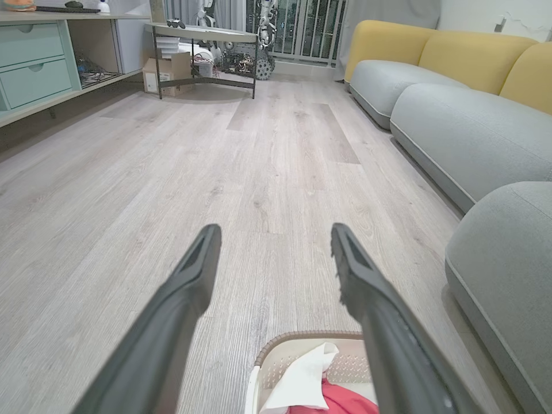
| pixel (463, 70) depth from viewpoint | 1940 mm. |
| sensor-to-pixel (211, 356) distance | 572 mm. |
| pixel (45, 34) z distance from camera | 1155 mm. |
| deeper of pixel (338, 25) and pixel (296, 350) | Pixel (338, 25). |
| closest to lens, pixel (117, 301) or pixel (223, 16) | Pixel (117, 301). |
